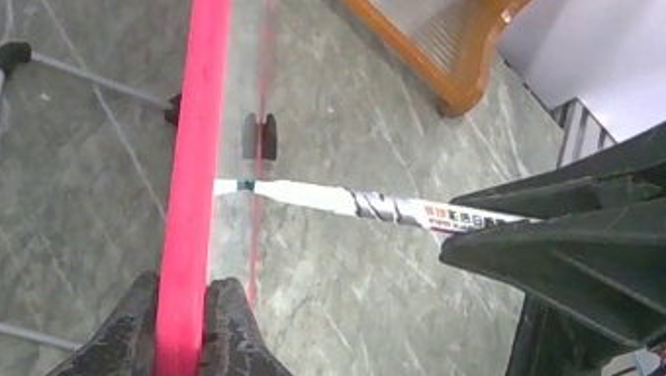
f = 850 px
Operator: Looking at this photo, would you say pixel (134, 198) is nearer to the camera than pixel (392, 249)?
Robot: Yes.
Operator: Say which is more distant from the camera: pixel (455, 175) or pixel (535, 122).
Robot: Pixel (535, 122).
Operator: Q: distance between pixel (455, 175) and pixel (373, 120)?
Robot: About 8.8cm.
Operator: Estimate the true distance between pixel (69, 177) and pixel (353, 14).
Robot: About 31.6cm.
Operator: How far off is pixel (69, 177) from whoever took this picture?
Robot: About 41.3cm.
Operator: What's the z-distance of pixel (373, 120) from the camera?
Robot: About 62.3cm.
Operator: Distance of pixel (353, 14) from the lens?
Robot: About 66.2cm.
